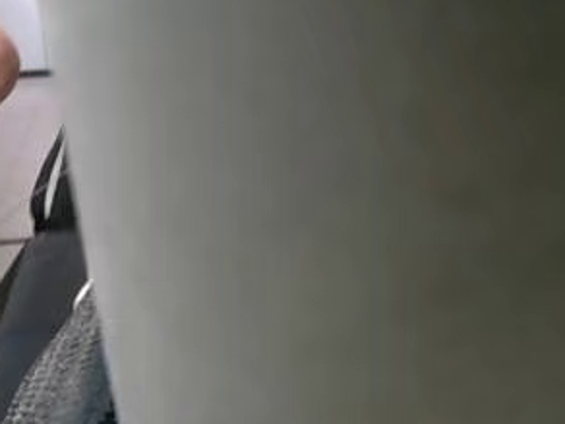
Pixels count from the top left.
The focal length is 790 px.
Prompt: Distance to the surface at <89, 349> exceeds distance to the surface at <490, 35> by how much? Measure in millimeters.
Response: My estimate is 27 mm.

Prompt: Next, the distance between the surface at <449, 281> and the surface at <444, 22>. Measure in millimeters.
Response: Just about 16 mm.

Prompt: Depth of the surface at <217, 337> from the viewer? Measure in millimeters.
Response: Close to 56 mm.

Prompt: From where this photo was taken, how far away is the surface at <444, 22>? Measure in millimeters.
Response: Roughly 42 mm from the viewpoint.

